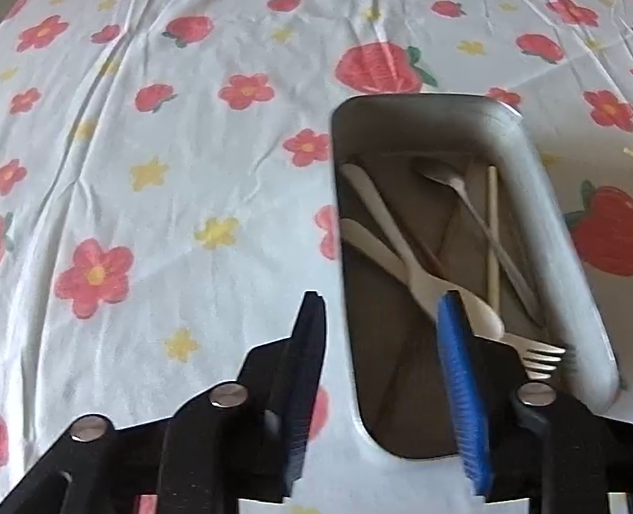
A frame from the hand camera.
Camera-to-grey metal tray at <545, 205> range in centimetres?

24.3

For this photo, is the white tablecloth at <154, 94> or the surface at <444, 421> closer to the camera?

surface at <444, 421>

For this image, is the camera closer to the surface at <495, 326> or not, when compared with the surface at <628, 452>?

No

